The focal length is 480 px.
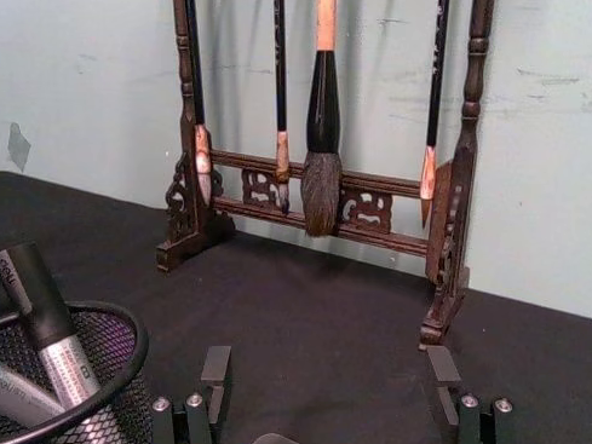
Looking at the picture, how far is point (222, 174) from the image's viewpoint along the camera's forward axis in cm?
52.3

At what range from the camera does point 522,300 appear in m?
0.387

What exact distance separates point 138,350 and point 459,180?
234 millimetres

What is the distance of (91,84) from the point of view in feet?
1.981

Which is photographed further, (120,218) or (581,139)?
(120,218)

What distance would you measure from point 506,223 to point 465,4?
0.555 ft

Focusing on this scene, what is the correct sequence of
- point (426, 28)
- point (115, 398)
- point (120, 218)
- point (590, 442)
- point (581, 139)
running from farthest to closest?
point (120, 218)
point (426, 28)
point (581, 139)
point (590, 442)
point (115, 398)

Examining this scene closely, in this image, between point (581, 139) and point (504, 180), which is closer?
point (581, 139)

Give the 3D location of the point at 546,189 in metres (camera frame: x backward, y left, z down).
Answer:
(-0.350, -0.187, -0.025)

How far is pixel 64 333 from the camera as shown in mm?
208

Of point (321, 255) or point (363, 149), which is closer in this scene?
point (363, 149)

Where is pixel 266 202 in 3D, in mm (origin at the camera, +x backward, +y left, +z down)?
(-428, 26, -18)

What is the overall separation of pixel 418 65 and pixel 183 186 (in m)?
0.236

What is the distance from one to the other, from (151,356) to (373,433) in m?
0.161

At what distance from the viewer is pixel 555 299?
37.3cm

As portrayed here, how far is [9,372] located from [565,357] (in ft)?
1.069

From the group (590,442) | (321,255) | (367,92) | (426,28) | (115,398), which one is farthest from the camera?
(321,255)

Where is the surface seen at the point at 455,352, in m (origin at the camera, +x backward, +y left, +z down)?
(-0.330, -0.111, 0.091)

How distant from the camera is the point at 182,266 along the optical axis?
1.509 ft

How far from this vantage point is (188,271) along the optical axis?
449mm

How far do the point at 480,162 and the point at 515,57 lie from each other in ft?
0.267

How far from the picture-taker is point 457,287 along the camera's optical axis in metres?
0.355

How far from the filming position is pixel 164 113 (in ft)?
1.807
